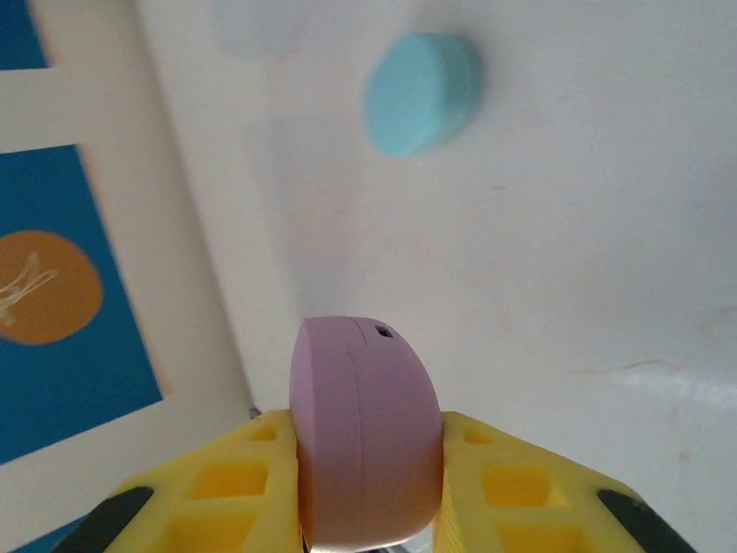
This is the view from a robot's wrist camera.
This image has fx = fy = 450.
Looking at this photo, what's the depth of point (413, 532)?
=> 54 millimetres
Report the point-to-point distance between the lilac case at (366, 437) and point (130, 384).
=> 746 millimetres
Which sits further from the lens, point (73, 325) or the lilac case at (366, 437)?
=> Point (73, 325)
Compute the depth difference, point (130, 384) minus point (320, 369).
=> 627 millimetres
depth of point (165, 345)
=> 727 millimetres
Please give distance of point (290, 184) from point (296, 431).
=> 314 millimetres
Which is at less depth: point (296, 431) or point (290, 184)?
=> Point (296, 431)
Please compute the straight-line distance between point (73, 325) and point (320, 369).
=> 725 millimetres
